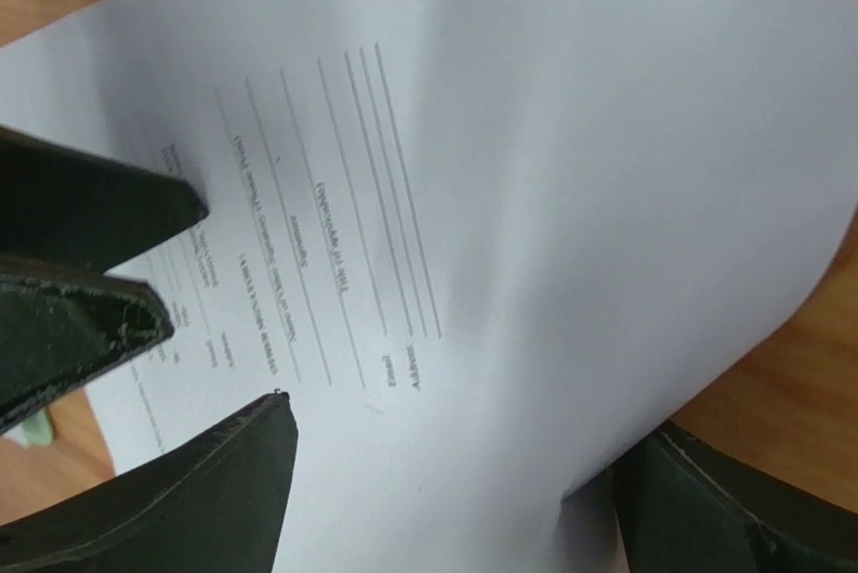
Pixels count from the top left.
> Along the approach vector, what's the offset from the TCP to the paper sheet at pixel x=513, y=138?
3.7cm.
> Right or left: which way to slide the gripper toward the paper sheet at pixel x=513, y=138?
Right.
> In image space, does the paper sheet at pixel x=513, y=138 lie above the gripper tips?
Yes.
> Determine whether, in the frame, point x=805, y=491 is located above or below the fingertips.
Below.
